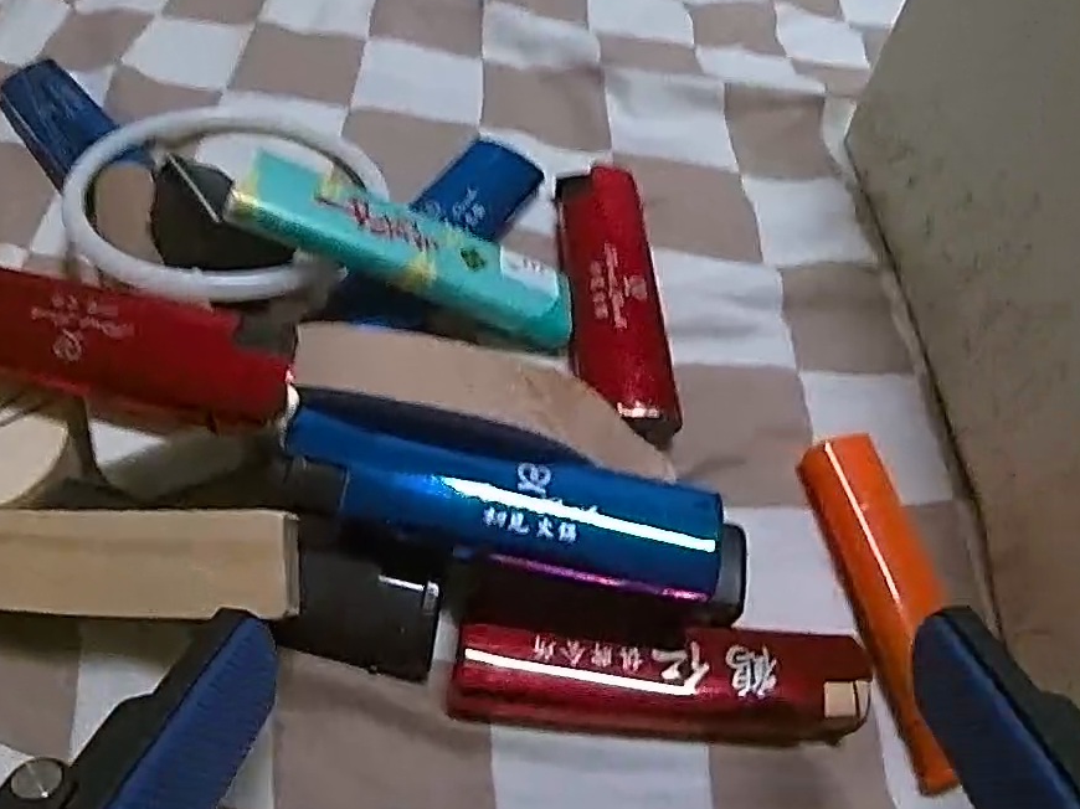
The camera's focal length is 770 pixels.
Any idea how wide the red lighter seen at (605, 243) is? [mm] Maybe 21 mm.
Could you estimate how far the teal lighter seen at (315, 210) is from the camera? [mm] Looks like 147 mm.
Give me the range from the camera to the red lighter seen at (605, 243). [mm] It's about 186 mm away.
